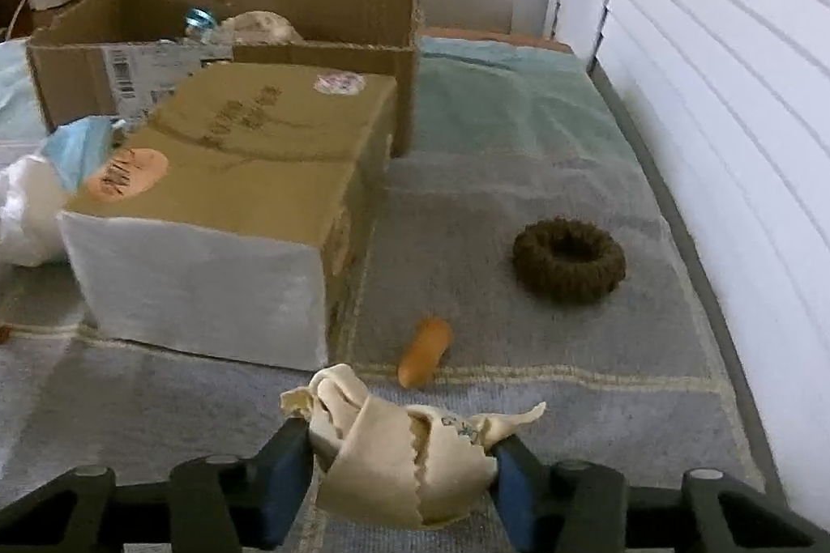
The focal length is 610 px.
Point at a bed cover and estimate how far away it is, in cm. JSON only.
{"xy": [517, 141], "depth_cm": 33.5}
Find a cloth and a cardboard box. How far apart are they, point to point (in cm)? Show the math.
Cloth: pixel (400, 466), depth ~ 12.4 cm
Cardboard box: pixel (224, 228), depth ~ 17.4 cm
Difference in the image plane ~ 7.7 cm
Depth difference = 17.4 - 12.4 = 5.0 cm
Total distance = sqrt(difference in the image plane**2 + depth difference**2) = sqrt(7.7**2 + 5.0**2) = 9.2 cm
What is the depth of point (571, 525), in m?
0.075
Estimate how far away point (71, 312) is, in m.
0.223
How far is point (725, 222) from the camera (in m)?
0.264
